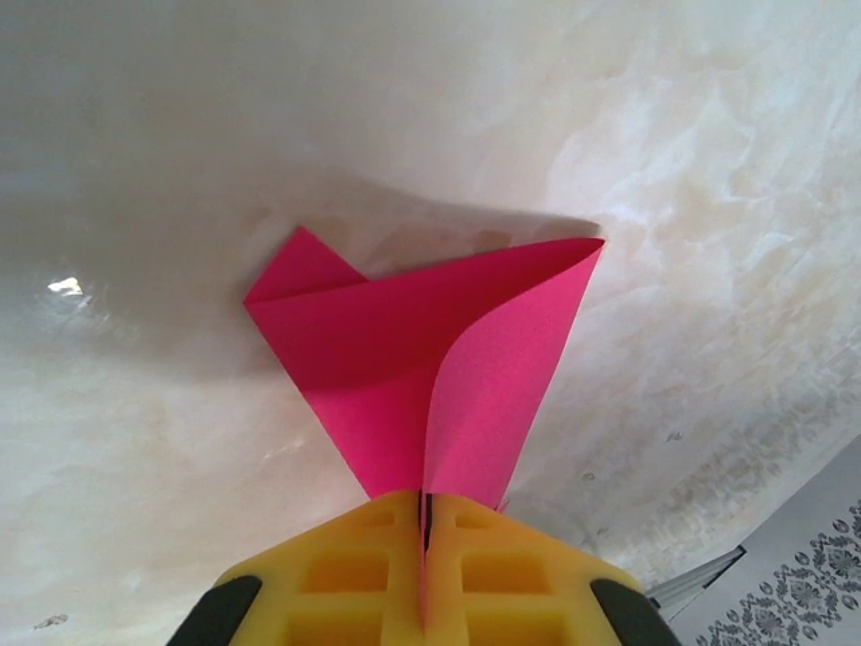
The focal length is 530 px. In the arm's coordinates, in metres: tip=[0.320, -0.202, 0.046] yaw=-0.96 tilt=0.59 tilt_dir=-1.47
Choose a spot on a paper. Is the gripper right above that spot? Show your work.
Paper: pixel (431, 337)
Going straight down, the gripper lands at: (376, 441)
Gap right in the picture ~ 0.014 m
Gap up in the picture ~ 0.021 m
Picture right, in the arm's axes = (cos(yaw), sin(yaw)) = (cos(-0.96), sin(-0.96)) = (0.574, -0.819)
Picture up, in the arm's axes = (-sin(yaw), cos(yaw)) = (0.819, 0.574)
Move = gap right * picture right + gap up * picture up = 0.014 * (0.574, -0.819) + 0.021 * (0.819, 0.574) = (0.025, 0.001) m
Goal = tip + move = (0.320, -0.202) + (0.025, 0.001) = (0.345, -0.201) m
Distance to move = sqrt(0.025**2 + 0.001**2) = 0.025 m
Lined up (within 0.02 m)? 0.025 >= 0.02, so no
